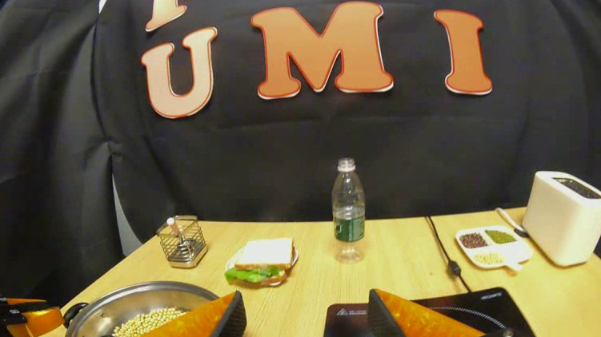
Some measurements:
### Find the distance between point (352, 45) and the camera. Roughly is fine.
0.58 m.

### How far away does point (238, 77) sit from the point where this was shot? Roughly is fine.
0.66 m.

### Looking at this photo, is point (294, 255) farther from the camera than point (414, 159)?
No.

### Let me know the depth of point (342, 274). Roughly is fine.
0.45 m.

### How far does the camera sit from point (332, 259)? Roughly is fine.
0.51 m.

